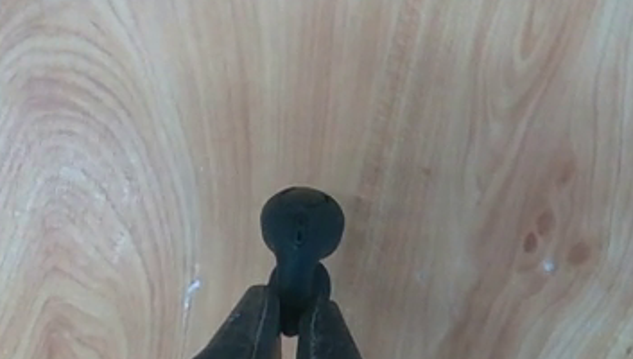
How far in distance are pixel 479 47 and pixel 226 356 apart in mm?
85

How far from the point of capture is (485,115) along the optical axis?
0.160m

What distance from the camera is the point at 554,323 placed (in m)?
0.172

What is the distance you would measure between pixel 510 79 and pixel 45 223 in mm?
101

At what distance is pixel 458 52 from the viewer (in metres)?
0.156

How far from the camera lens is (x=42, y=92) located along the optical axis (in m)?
0.155

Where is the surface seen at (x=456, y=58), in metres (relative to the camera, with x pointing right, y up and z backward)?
(0.028, 0.024, -0.157)

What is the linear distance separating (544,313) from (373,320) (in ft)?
0.126

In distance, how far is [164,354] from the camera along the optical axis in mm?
170

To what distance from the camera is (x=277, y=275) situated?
14.7 cm

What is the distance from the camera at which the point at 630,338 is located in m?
0.173

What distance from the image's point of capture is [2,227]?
0.162 m

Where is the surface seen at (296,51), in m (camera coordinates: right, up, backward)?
(-0.004, 0.025, -0.155)

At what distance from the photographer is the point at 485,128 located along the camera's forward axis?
0.160m

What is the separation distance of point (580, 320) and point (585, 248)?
0.017m

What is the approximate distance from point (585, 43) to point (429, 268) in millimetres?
57

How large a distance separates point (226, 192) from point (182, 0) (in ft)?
0.130

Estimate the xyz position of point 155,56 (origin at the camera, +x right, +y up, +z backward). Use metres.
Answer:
(-0.032, 0.024, -0.155)
